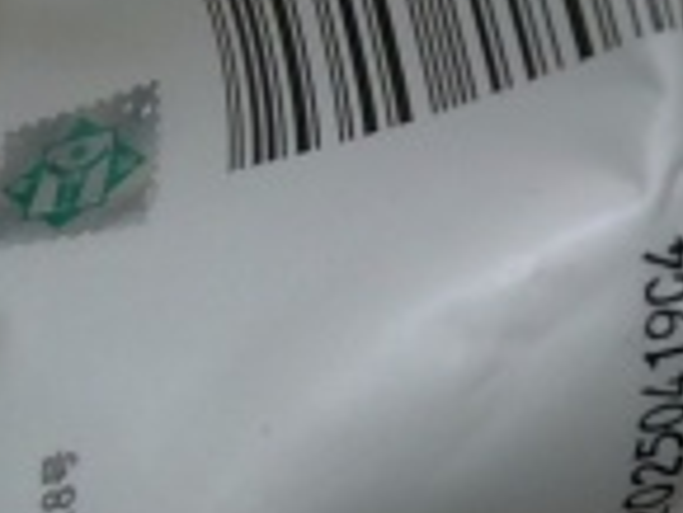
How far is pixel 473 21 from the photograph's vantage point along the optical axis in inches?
2.69

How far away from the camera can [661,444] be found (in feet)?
0.210

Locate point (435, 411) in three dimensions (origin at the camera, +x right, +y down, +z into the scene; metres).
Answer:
(0.006, 0.010, 0.062)

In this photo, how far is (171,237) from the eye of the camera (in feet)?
0.249

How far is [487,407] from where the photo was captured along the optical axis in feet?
0.204

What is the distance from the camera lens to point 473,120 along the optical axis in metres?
0.068

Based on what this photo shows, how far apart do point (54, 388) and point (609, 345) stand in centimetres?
3.9

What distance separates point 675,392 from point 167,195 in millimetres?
39

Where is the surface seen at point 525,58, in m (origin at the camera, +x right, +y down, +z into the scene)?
(0.012, -0.013, 0.067)

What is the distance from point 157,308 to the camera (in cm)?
7.4

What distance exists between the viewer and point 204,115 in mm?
78

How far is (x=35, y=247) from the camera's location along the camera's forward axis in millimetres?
81

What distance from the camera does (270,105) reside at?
7.5 centimetres

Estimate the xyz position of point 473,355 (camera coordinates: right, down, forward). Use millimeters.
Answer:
(8, 6, 62)
